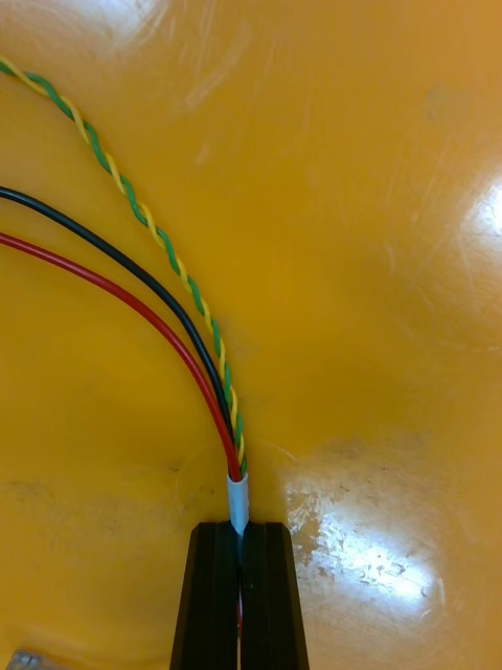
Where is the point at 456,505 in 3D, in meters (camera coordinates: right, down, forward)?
(0.051, 0.040, 0.097)

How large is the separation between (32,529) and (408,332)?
0.330 ft

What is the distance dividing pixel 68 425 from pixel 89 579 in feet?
0.153

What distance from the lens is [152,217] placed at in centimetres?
7.7

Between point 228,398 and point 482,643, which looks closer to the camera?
point 228,398

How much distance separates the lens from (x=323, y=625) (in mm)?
111

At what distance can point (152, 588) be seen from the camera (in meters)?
0.108

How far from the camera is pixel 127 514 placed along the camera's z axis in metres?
0.100

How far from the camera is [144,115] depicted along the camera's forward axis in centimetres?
7.1

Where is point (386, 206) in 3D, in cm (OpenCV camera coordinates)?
(2.6, -2.3, 7.5)

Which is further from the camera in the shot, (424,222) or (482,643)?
(482,643)

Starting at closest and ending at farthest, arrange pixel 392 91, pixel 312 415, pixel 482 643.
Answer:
1. pixel 392 91
2. pixel 312 415
3. pixel 482 643

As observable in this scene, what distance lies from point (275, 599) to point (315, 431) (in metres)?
0.034

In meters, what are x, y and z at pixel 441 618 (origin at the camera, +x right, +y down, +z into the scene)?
(0.053, 0.076, 0.109)

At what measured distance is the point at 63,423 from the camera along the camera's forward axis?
0.301ft

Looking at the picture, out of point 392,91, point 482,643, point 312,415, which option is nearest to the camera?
point 392,91

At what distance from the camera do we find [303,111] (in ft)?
0.232

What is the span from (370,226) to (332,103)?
2.2 centimetres

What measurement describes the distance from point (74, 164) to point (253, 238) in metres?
0.035

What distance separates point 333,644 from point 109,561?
0.216 feet

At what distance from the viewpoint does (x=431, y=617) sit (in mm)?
109

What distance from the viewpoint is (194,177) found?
0.074m

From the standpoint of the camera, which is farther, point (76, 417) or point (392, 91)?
point (76, 417)
